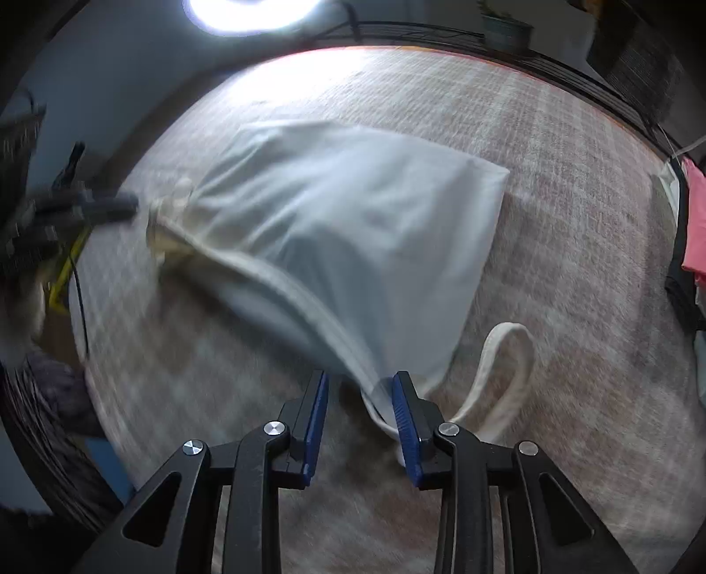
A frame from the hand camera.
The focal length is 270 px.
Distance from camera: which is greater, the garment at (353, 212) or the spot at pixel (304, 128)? spot at pixel (304, 128)
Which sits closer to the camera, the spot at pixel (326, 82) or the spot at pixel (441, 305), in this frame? spot at pixel (441, 305)
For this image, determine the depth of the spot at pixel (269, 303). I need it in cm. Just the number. 13.9
